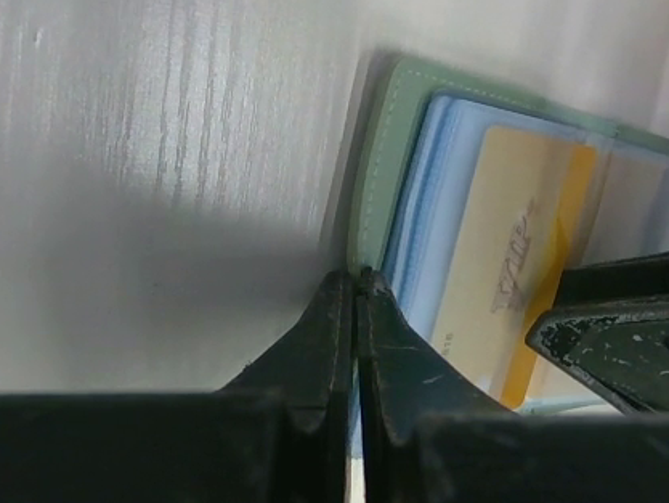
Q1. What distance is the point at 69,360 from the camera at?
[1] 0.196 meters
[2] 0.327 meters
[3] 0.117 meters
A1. [3]

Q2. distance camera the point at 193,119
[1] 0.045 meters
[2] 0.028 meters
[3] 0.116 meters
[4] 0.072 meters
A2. [3]

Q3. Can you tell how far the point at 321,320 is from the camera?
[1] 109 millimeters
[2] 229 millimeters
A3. [1]

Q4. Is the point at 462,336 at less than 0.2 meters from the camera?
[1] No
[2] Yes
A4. [2]

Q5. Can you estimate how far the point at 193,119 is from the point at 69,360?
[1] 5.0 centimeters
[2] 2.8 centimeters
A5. [1]

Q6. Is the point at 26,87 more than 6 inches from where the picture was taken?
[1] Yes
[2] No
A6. [2]

